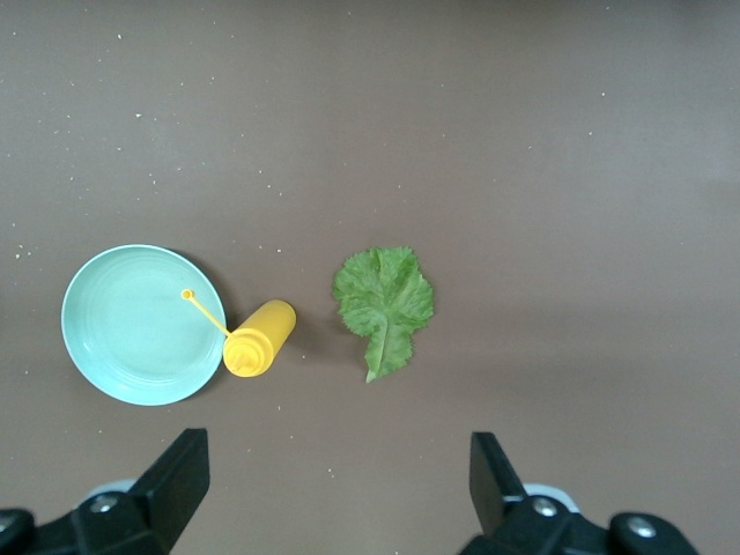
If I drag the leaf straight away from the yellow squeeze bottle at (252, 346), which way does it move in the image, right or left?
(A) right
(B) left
(A)

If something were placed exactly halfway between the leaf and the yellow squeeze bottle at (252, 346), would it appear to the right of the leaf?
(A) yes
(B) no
(B)

